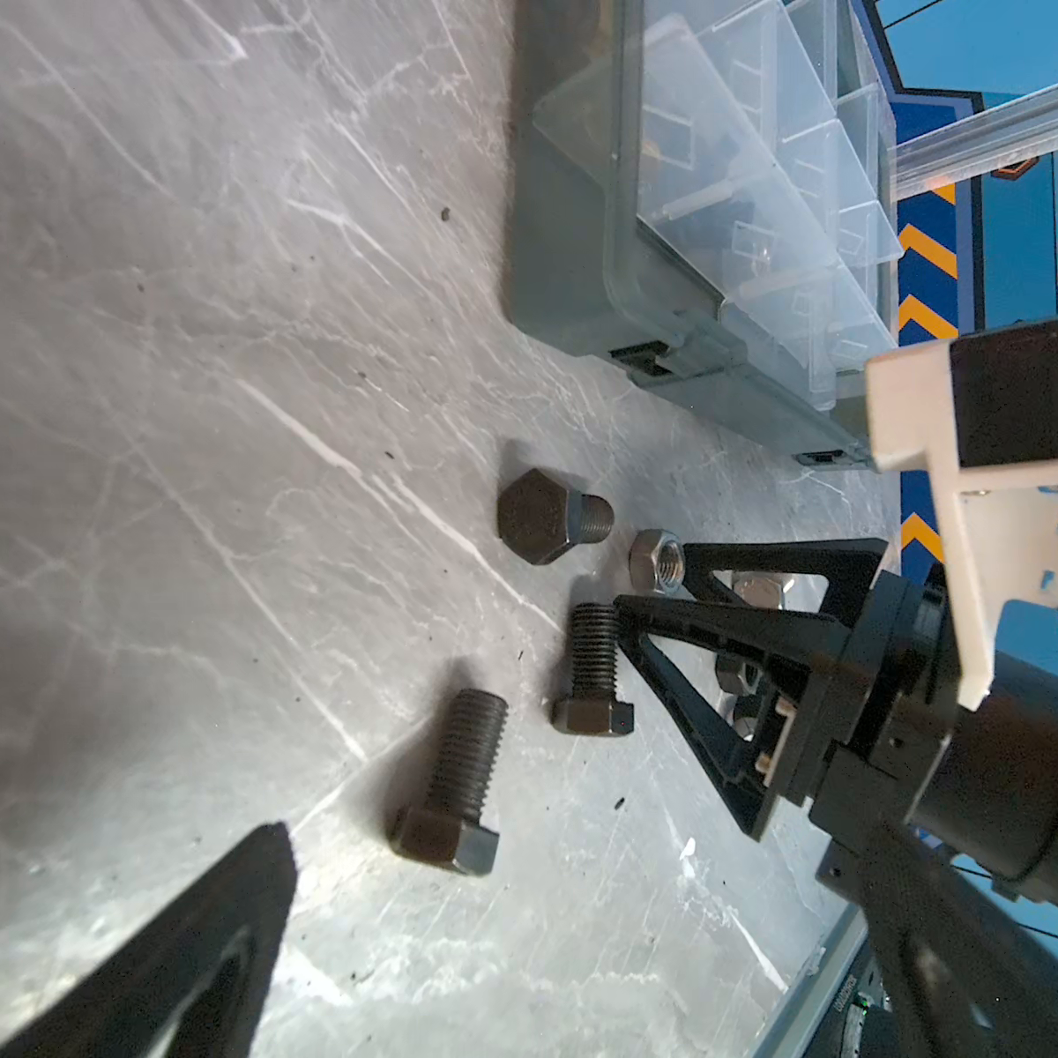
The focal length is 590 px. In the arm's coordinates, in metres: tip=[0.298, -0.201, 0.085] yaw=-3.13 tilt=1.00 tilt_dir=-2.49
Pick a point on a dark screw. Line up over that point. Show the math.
Dark screw: at (592, 711)
Where the gripper would land: (330, 763)
Gap right in the picture ≈ 0.077 m
Gap up in the picture ≈ -0.001 m
Picture right, in the arm's axes = (cos(yaw), sin(yaw)) = (cos(-3.13), sin(-3.13)) = (-1.000, -0.012)
Picture up, in the arm's axes = (-sin(yaw), cos(yaw)) = (0.012, -1.000)
Move = gap right * picture right + gap up * picture up = 0.077 * (-1.000, -0.012) + (-0.001) * (0.012, -1.000) = (-0.077, 0.000) m
Goal = tip + move = (0.298, -0.201) + (-0.077, 0.000) = (0.221, -0.201) m
Distance to move = sqrt((-0.077)^2 + 0.000^2) = 0.077 m
Lined up already (within 0.02 m)? 0.077 >= 0.02, so no
